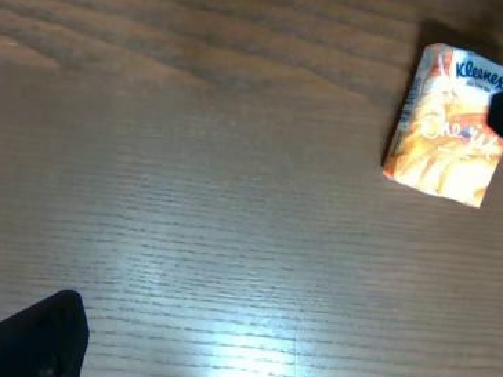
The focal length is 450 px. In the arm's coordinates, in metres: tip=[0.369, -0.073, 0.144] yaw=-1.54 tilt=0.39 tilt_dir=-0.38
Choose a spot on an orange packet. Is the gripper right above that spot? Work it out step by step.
Orange packet: at (447, 145)
Spot straight below the gripper: (251, 192)
Gap right in the image ≈ 0.098 m
Gap up in the image ≈ 0.027 m
Image right, in the arm's axes = (cos(yaw), sin(yaw)) = (cos(-1.54), sin(-1.54)) = (0.031, -1.000)
Image up, in the arm's axes = (-sin(yaw), cos(yaw)) = (1.000, 0.031)
Move = gap right × image right + gap up × image up = 0.098 × (0.031, -1.000) + 0.027 × (1.000, 0.031) = (0.030, -0.097) m
Target = tip + move = (0.369, -0.073) + (0.030, -0.097) = (0.399, -0.170) m
Distance to move = √(0.030² + (-0.097)²) = 0.102 m
Lined up (within 0.02 m)? 0.102 ≥ 0.02, so no
